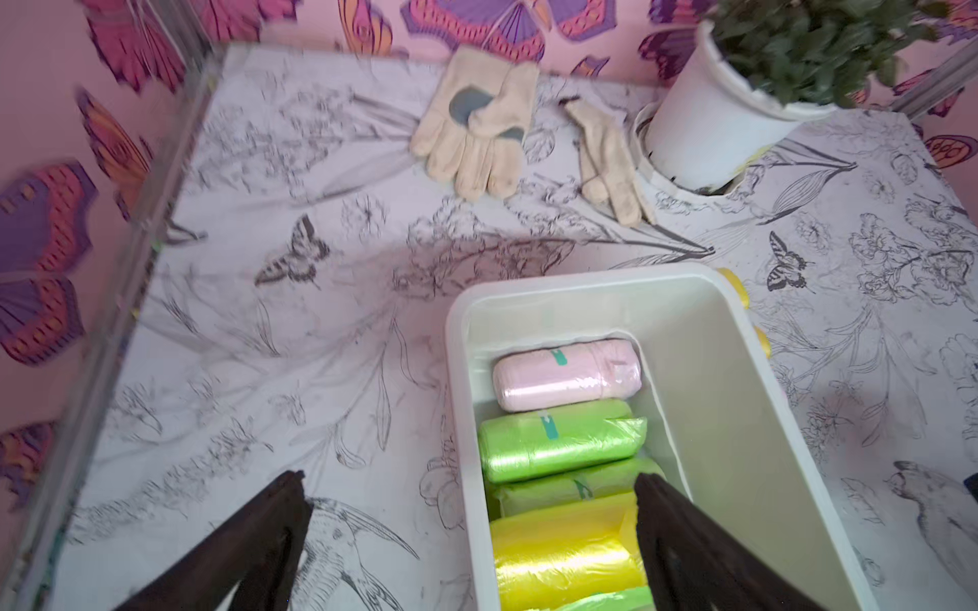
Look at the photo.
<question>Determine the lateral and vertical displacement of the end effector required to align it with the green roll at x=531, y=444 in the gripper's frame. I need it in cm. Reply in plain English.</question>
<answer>The sideways and vertical offset from the gripper's axis to the green roll at x=531, y=444 is 4.8 cm right and 14.0 cm down.</answer>
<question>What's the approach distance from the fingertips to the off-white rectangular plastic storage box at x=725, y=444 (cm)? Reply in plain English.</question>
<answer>The off-white rectangular plastic storage box at x=725, y=444 is 11.3 cm ahead.</answer>
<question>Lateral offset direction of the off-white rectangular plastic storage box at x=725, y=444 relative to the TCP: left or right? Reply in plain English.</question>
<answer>From what I can see, right.</answer>
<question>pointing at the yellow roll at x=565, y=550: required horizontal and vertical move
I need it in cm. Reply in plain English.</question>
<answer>Correction is 6.2 cm right and 15.6 cm down.</answer>
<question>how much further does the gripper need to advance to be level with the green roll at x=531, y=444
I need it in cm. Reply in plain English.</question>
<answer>14.0 cm more.</answer>
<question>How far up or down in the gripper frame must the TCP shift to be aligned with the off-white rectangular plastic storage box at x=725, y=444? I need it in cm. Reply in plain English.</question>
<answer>The up/down move of the end effector in its own frame that lines it up with the off-white rectangular plastic storage box at x=725, y=444 is 10.9 cm down.</answer>
